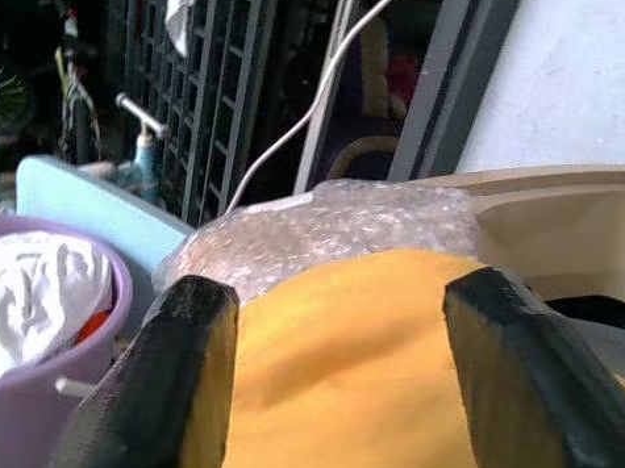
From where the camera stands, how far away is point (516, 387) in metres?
0.07

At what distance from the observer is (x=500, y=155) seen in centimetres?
80.6

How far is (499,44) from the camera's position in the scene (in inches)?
29.80

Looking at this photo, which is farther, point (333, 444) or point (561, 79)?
point (561, 79)

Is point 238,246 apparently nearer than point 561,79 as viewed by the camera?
Yes

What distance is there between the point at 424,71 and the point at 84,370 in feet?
2.04

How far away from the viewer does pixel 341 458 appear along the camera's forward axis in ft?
0.40

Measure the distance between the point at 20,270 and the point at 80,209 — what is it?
0.17 m

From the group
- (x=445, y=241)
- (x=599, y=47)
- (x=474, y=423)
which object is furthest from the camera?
(x=599, y=47)

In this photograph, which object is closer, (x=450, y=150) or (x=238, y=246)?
(x=238, y=246)

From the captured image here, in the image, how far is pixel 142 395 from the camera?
0.201ft

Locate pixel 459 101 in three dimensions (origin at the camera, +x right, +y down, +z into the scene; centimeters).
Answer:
(21.7, -19.6, 79.9)

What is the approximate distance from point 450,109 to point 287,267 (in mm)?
652

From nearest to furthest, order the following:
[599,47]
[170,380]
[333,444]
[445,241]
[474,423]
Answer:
[170,380]
[474,423]
[333,444]
[445,241]
[599,47]

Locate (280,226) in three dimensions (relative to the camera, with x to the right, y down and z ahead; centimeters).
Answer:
(-1.5, -0.4, 25.3)

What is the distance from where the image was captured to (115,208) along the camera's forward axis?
2.386 ft

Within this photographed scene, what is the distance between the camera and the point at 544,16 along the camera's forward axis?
0.73 m

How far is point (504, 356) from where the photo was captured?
0.07 meters

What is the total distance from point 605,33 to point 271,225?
607 millimetres

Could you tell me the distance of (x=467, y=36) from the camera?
0.77m

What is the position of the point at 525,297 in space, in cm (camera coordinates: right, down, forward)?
(3.3, 1.0, 8.3)

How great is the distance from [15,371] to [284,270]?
418 mm

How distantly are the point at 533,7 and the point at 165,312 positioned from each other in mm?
809
